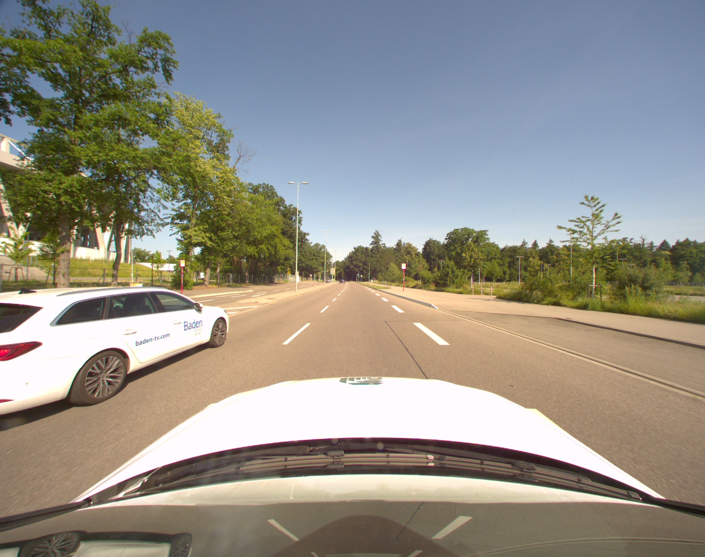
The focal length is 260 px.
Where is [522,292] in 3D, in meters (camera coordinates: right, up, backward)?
(11.61, -1.08, -18.56)

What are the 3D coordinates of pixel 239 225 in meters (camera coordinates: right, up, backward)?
(-16.30, 7.00, -36.55)

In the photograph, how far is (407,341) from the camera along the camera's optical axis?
21.1 ft

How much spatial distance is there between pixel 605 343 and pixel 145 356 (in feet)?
30.5

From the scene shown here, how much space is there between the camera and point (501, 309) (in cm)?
1265

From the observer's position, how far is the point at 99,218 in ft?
65.2

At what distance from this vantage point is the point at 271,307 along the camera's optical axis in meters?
14.6

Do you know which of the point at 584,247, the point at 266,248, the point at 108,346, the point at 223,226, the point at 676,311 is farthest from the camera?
the point at 266,248

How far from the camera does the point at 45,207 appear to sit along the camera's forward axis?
16507 mm

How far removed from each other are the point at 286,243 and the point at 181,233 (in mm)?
20786

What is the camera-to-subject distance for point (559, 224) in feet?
52.5

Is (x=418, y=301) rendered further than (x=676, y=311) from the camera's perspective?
Yes

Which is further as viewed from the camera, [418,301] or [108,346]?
[418,301]

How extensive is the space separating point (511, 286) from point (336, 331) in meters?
17.6

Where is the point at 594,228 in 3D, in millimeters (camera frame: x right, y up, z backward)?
(13287, 2648, -14751)

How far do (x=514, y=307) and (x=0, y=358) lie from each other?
16.4 meters

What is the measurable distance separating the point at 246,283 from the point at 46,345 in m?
49.6

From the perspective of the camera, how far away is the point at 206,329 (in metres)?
5.56

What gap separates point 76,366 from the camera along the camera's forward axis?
3.04 metres

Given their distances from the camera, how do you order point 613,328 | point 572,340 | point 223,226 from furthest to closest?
point 223,226 > point 613,328 > point 572,340

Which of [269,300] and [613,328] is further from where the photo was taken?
[269,300]

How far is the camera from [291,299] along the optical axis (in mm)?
19916

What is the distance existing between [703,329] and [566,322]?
333cm
